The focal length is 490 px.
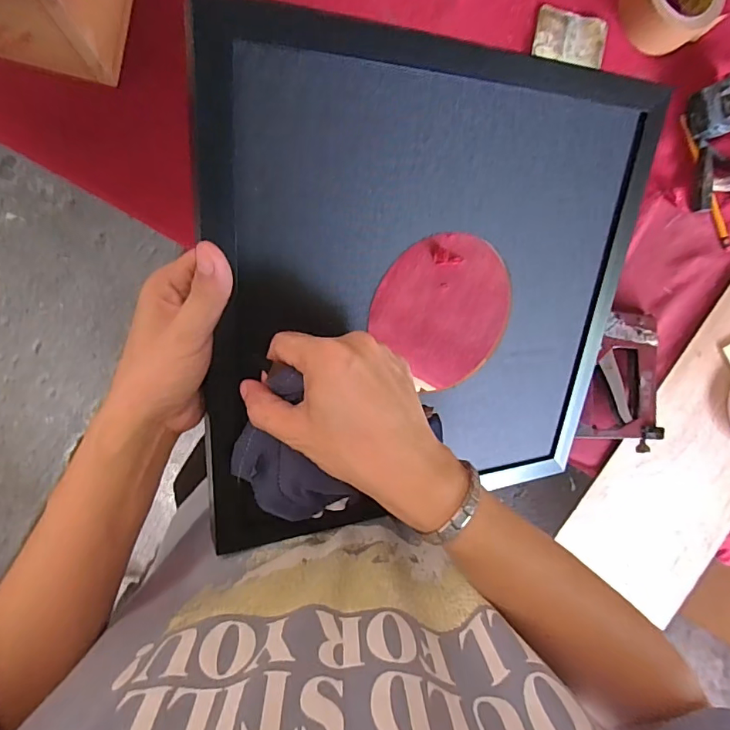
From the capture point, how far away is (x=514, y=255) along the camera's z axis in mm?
374

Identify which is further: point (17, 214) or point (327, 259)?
point (17, 214)

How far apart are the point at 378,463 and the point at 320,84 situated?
0.21m

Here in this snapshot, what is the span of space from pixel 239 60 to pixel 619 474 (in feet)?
2.02

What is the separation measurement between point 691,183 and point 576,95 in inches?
15.41

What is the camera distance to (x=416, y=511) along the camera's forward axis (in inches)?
10.57

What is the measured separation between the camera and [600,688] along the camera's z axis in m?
0.29

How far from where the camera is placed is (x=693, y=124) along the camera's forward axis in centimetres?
62.5

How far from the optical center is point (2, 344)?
1197 mm

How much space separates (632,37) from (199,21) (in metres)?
0.60

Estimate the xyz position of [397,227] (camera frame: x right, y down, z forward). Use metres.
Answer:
(0.022, -0.092, 0.327)

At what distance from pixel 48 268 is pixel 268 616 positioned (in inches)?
49.23

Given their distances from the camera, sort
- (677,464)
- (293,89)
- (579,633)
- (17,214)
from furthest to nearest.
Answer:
(17,214) → (677,464) → (579,633) → (293,89)

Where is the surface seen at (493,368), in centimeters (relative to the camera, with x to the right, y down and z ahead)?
(10.6, 0.3, 40.6)

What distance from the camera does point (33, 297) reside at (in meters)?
1.21

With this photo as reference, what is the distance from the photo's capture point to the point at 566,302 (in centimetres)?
42.0

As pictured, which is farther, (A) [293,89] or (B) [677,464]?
(B) [677,464]

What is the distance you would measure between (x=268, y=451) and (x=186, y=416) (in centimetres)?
5.7

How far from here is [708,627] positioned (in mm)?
1339

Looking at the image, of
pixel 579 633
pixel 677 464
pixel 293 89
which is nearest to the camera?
pixel 293 89

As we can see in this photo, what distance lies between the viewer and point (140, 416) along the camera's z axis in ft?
0.92

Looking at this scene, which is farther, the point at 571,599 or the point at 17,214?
the point at 17,214

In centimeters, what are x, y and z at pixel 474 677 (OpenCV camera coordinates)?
(5.9, 17.0, 26.4)
